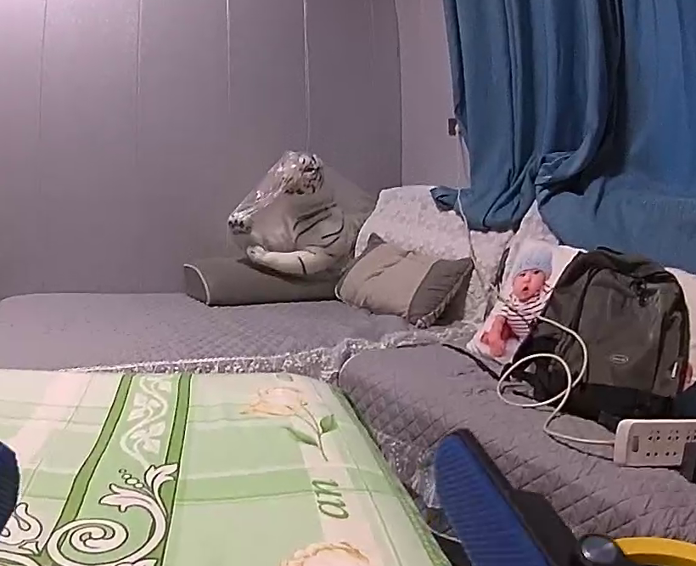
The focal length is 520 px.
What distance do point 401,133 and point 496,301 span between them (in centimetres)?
135.5

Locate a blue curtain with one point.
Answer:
[651, 41]

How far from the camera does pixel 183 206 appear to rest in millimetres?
2123

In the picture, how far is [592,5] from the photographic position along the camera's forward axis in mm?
1464

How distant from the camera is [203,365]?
123.1 centimetres

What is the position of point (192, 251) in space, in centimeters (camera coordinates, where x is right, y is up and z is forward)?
(-66.6, 13.9, 217.1)

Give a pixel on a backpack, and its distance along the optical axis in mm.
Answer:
[617, 330], 1102 mm

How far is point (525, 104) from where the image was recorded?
190.1cm

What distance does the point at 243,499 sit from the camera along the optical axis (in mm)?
439

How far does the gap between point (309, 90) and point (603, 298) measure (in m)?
1.736

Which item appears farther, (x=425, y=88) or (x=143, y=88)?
(x=425, y=88)

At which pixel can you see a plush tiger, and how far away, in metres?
(294, 219), 2.164 metres

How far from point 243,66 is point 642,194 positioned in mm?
1723

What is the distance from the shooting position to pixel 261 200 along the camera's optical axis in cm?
202.9

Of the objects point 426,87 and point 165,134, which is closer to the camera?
point 165,134

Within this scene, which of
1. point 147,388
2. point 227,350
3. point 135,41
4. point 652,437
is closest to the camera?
point 147,388

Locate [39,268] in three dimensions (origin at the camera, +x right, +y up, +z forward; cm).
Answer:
(-121.2, 6.5, 180.7)

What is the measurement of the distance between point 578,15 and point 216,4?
5.086 feet

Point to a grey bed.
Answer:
(184, 321)

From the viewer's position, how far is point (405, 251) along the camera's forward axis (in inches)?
80.68

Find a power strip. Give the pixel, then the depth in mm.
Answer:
(659, 440), 775 mm

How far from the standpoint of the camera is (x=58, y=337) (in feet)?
4.281
